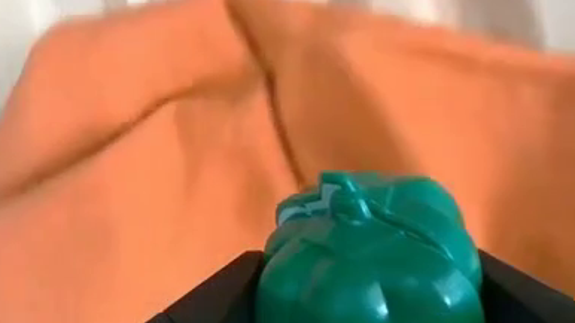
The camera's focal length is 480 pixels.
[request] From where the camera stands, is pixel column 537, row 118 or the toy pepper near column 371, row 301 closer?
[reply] toy pepper near column 371, row 301
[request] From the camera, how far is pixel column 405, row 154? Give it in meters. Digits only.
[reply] 0.168
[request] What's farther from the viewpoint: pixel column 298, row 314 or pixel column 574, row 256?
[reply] pixel column 574, row 256
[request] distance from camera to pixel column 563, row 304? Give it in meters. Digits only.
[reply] 0.073
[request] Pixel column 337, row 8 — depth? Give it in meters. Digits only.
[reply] 0.201
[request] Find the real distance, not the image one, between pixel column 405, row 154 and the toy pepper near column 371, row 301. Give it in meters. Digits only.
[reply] 0.099
